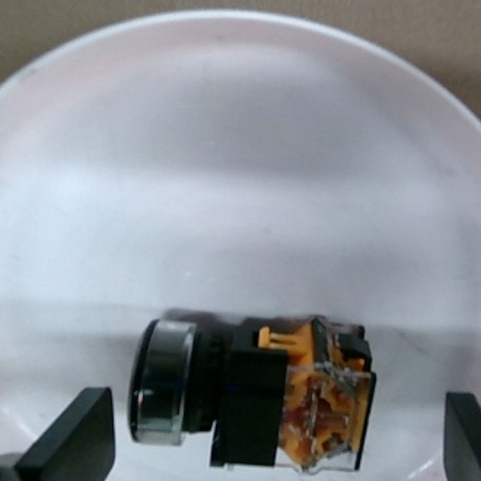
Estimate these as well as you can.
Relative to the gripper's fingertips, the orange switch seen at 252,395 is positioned 1 cm to the left, 1 cm up and 1 cm back.
